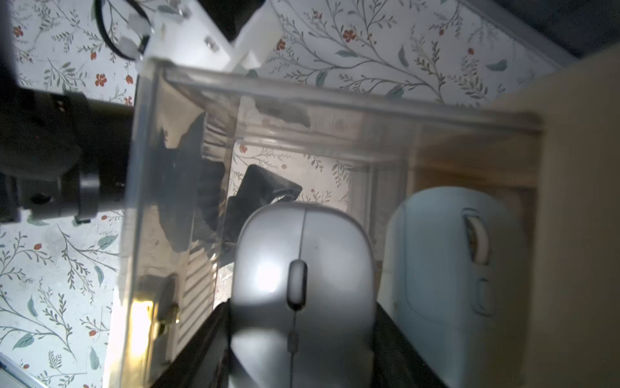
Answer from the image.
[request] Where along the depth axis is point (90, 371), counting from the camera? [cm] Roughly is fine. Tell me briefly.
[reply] From the viewpoint of this photo, point (90, 371) is 30 cm away.
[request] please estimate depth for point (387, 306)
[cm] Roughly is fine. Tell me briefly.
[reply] From where the picture was taken, point (387, 306) is about 10 cm away.
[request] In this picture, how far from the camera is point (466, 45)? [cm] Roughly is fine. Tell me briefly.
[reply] In camera coordinates, point (466, 45) has a depth of 27 cm.
